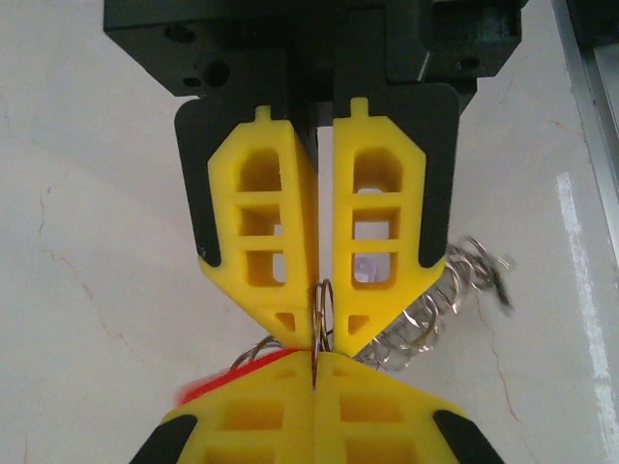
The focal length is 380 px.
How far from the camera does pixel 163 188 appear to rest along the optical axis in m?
0.344

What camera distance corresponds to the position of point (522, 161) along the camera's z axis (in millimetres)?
255

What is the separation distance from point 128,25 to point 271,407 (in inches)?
3.32

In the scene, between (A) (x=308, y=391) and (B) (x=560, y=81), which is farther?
(B) (x=560, y=81)

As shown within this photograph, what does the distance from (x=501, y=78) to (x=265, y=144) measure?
264 millimetres

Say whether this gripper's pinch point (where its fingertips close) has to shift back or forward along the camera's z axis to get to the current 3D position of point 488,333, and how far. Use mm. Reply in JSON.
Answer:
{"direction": "forward", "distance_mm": 135}

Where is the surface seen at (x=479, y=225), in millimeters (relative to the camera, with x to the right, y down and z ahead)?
(112, -4, 250)

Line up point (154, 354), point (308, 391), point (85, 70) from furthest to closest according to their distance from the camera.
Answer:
point (85, 70), point (154, 354), point (308, 391)

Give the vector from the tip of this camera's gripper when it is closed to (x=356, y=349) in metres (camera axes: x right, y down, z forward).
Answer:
(0.010, -0.006, 0.001)

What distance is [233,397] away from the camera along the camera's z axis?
0.229ft

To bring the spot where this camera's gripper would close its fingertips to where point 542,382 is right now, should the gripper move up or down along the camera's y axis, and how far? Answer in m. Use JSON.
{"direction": "down", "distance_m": 0.050}

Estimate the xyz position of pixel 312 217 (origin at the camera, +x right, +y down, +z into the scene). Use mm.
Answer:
(1, -4, 109)

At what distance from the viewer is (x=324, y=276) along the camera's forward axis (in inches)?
10.59

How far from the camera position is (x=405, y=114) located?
0.257ft

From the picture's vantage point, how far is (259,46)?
0.283 ft

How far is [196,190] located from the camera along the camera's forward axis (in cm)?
8.8

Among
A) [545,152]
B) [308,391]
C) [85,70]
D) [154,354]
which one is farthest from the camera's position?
[85,70]

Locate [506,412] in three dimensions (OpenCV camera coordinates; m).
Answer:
(0.111, 0.102, 0.213)

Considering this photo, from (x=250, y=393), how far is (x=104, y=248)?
0.321m

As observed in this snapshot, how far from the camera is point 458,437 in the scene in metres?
0.056

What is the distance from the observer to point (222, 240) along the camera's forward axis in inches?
3.55

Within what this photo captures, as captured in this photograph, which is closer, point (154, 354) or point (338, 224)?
point (338, 224)

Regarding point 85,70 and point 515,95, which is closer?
point 515,95

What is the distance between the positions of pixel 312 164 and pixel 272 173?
0.025 m

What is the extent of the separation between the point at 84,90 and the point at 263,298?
0.450 meters

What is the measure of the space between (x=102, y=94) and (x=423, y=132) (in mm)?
441

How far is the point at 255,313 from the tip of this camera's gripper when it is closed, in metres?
0.021
